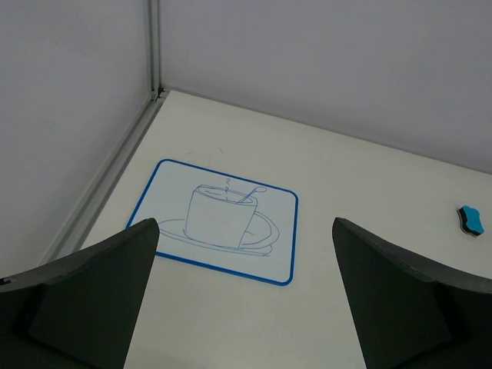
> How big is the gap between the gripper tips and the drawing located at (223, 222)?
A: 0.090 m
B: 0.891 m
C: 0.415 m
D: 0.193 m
C
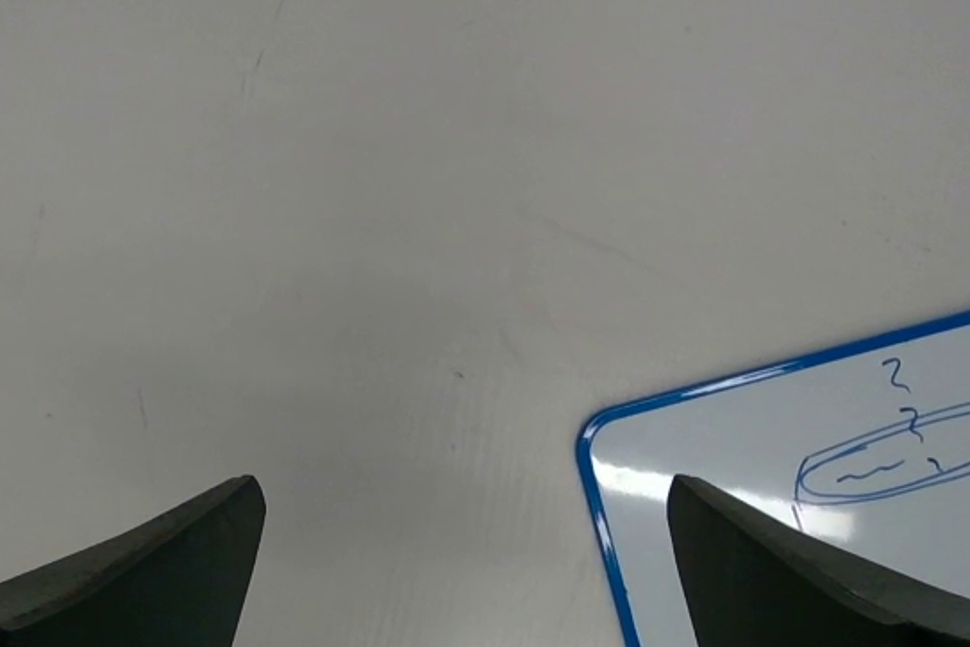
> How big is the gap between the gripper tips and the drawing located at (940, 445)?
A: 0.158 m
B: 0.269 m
B
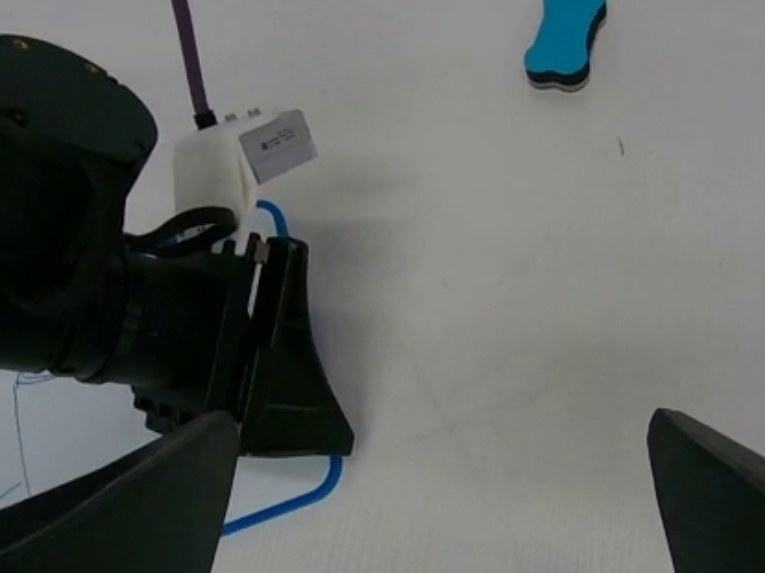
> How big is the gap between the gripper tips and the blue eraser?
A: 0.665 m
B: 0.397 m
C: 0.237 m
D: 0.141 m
B
